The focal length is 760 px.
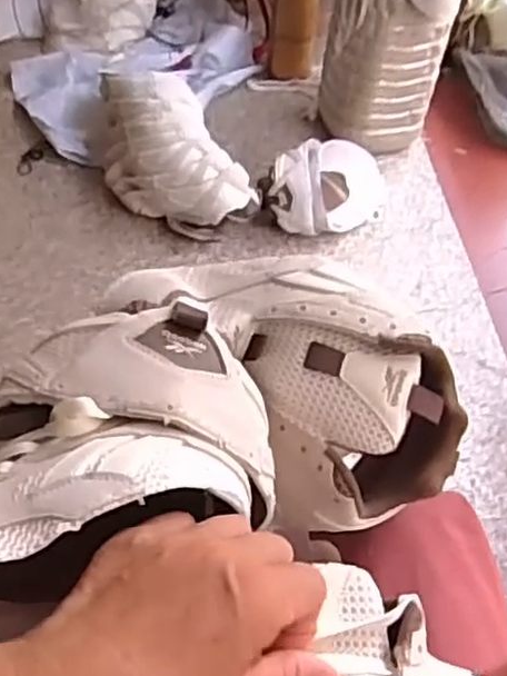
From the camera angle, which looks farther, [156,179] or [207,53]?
[207,53]

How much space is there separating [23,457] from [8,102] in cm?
136.6

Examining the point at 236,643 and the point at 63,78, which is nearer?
the point at 236,643

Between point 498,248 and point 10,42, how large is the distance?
107.7 centimetres

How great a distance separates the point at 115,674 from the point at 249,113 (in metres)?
1.463

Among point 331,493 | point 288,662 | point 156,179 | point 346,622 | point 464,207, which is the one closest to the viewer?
point 288,662

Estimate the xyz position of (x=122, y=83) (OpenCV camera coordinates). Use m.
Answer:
(-0.216, -0.410, 1.343)

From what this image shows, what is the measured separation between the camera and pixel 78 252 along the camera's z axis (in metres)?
1.246

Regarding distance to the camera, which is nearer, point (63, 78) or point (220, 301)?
point (220, 301)

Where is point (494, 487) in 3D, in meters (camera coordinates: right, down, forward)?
(0.325, 0.203, 1.008)

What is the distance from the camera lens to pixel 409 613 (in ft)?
1.079

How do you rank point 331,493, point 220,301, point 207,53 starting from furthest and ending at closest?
point 207,53, point 220,301, point 331,493

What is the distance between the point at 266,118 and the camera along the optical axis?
1.579m

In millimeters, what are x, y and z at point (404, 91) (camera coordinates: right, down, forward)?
(266, -425, 1437)

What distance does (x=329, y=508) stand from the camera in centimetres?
40.4

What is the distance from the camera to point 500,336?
1.215m

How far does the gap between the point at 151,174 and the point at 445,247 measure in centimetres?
50.9

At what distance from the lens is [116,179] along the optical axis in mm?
1308

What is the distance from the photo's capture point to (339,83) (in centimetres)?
148.4

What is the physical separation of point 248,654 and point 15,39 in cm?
168.9

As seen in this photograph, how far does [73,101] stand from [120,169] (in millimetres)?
277

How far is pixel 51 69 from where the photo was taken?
1566 mm

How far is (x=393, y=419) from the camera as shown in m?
0.399
